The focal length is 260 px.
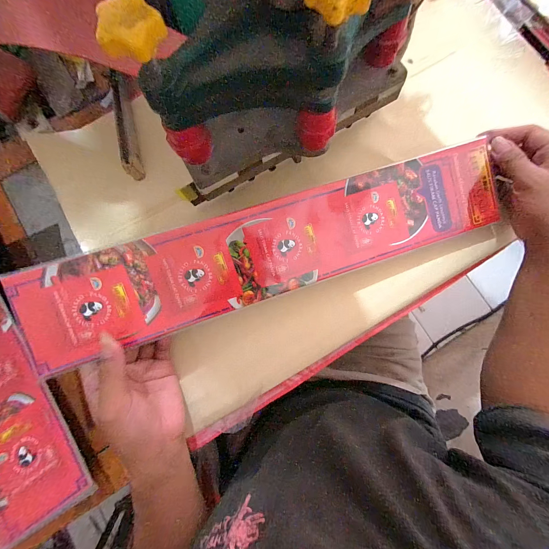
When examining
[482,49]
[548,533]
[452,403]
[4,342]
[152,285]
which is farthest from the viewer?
[452,403]

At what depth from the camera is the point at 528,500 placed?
0.596 feet

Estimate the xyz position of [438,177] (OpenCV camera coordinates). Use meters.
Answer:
(0.202, -0.120, 0.307)

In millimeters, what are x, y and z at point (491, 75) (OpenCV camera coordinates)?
(319, -293, 360)

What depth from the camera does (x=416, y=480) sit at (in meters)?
0.22

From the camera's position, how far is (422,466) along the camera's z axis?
238 millimetres

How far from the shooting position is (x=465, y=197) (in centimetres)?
31.2

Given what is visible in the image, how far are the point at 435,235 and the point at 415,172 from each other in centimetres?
8.3

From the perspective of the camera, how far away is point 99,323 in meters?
0.28

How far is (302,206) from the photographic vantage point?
0.29 meters

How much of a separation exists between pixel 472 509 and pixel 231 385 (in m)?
0.25

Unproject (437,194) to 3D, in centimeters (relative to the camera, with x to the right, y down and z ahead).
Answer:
(20.3, -9.9, 31.0)

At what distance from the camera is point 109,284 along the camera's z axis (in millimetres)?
277

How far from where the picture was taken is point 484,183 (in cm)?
31.1

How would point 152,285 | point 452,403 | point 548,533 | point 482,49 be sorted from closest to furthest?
point 548,533, point 152,285, point 482,49, point 452,403

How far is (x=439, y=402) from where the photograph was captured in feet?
2.58

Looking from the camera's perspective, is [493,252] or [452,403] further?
[452,403]

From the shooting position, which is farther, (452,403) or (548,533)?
(452,403)

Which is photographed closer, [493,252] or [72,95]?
[493,252]

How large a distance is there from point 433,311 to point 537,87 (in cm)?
90.2

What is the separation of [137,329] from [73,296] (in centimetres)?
7.0

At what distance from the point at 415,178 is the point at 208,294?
0.28 metres

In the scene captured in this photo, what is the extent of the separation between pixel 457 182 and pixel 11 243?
602 mm
